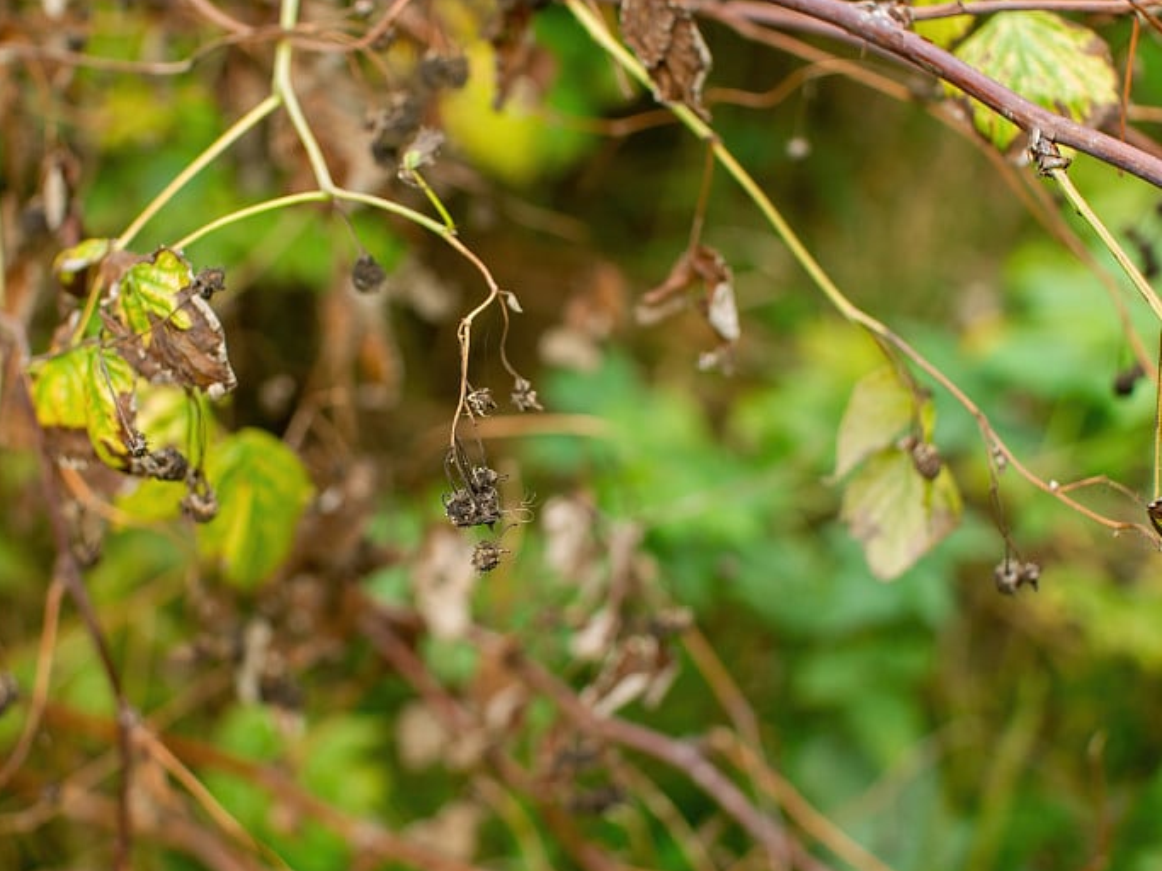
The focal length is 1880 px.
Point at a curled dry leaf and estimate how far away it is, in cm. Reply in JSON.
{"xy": [698, 298], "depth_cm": 48.4}
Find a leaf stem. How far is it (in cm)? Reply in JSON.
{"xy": [199, 165], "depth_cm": 44.8}
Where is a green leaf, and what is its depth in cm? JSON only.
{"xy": [1040, 68], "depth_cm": 44.0}
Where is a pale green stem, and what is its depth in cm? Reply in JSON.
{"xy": [819, 276], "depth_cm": 47.4}
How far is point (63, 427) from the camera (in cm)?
45.2
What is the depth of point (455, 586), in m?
0.619
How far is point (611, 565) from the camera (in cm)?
59.8
